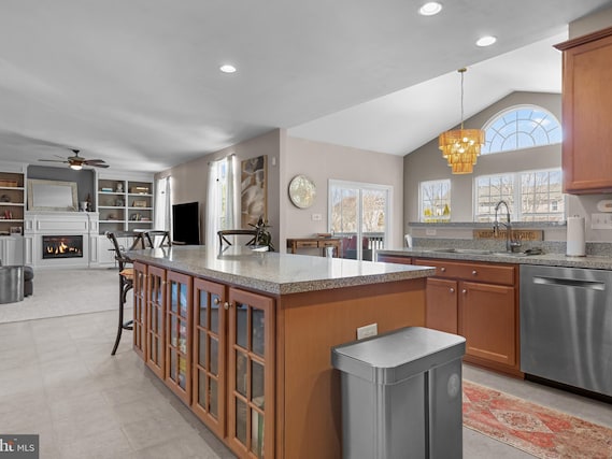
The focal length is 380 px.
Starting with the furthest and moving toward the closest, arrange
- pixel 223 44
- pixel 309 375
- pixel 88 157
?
pixel 88 157, pixel 223 44, pixel 309 375

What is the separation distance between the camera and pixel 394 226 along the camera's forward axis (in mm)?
8299

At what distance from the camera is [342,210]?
7.38 m

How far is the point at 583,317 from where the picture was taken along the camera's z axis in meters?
2.39

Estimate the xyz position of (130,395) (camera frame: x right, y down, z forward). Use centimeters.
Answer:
(-117, 110, 256)

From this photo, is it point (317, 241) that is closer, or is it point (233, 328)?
point (233, 328)

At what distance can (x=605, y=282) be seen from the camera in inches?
90.4

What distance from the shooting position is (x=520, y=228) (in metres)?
3.28

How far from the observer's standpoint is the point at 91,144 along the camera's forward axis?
7.22 meters

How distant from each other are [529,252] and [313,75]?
2605 millimetres

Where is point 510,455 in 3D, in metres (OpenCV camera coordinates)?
(1.00, 1.10, 1.86)

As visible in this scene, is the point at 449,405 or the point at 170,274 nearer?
the point at 449,405

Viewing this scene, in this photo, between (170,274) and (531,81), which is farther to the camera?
(531,81)

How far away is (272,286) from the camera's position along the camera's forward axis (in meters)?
1.39

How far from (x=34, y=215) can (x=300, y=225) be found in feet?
23.2

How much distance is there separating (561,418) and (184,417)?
220 cm

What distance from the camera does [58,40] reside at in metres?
3.19

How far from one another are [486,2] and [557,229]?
1.82 m

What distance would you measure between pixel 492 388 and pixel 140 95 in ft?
15.1

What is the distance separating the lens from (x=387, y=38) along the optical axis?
122 inches

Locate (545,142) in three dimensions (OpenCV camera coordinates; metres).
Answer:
(4.23, -1.54, 6.70)

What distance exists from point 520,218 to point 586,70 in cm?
492

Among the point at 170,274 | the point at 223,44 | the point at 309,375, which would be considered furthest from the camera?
the point at 223,44
